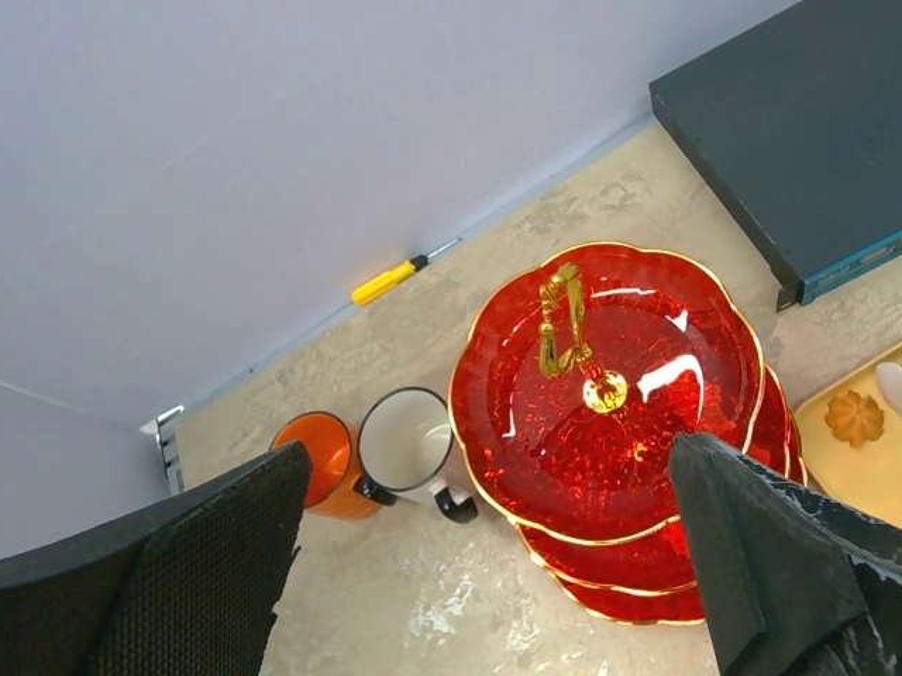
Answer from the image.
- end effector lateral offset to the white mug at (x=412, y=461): Left: 3.8 inches.
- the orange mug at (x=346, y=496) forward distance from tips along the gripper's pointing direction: 6.8 inches.
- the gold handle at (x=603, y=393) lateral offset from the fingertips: Right: 1.8 inches.
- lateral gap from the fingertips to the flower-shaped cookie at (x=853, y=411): Right: 10.5 inches.
